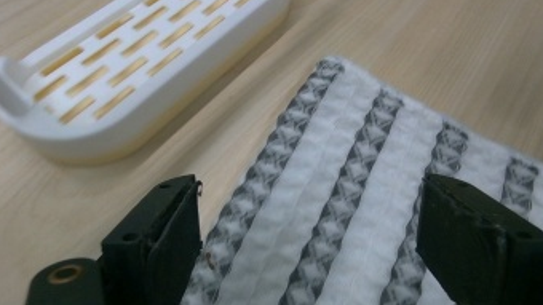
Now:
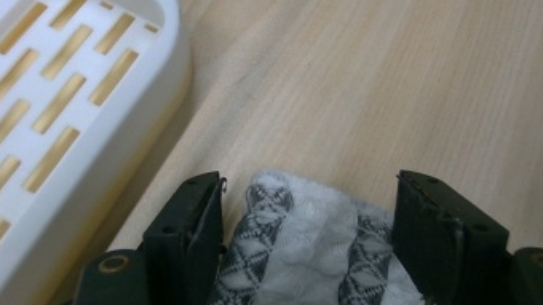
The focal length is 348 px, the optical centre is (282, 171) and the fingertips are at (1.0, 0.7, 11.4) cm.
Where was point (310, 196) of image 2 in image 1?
[356, 73]
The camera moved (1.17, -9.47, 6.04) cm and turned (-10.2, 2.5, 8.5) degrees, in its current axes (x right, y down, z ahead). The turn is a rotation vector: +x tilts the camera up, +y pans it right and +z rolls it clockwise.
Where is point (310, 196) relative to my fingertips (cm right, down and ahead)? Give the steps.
In image 1: (356, 73)
Lens distortion: small
Without the rotation = (356, 73) rotated by (10.2, -2.5, -8.5) degrees = (324, -7)
Parallax in y = -7 - 196 = -203 px
Pixels from centre = -7 - 171 = -178 px
Depth = (focal length * move down - pixels from centre * move ahead) / parallax = (348 * (-9.47) - (-178) * 6.04) / (-203) = (-3295.56 - (-1075.12)) / (-203) = -2220.44 / (-203) = 10.9 cm
Right of the camera = (x - centre x) * depth / focal length = (310 - 282) * 10.9 / 348 = 0.9 cm
Down from the camera = (y - centre y) * depth / focal length = (196 - 171) * 10.9 / 348 = 0.8 cm
From the fingertips = (right, down, depth) - fingertips = (0.9, 0.8, 10.9) - (1.0, 0.7, 11.4) = (-0.1, 0.1, -0.5) cm
Is that point where the fingertips would close? yes
